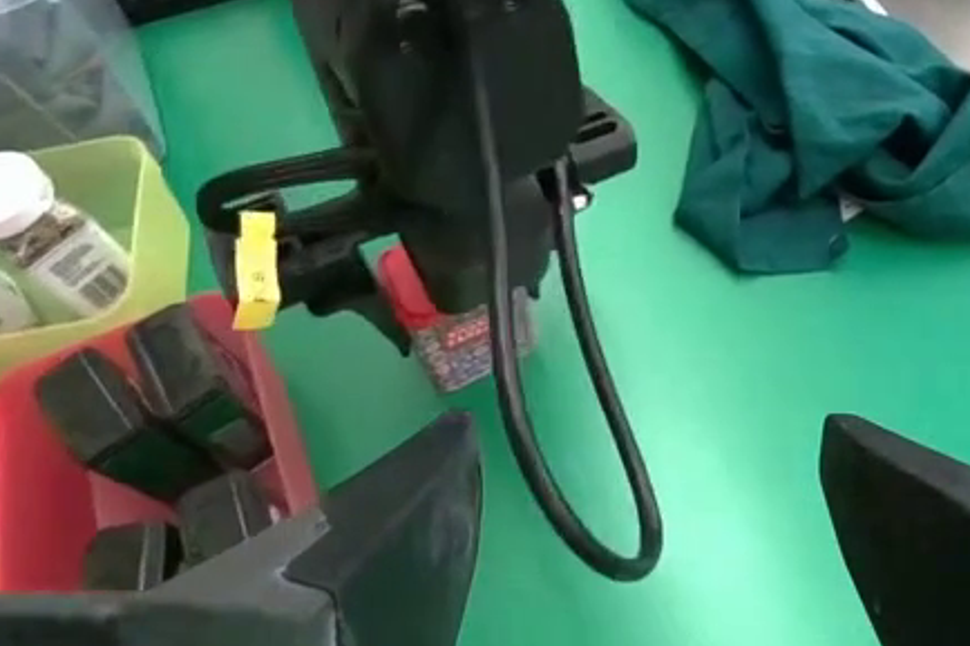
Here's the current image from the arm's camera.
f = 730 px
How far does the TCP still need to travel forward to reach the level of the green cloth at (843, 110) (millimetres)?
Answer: ~335 millimetres.
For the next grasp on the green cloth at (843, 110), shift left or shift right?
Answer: Right.
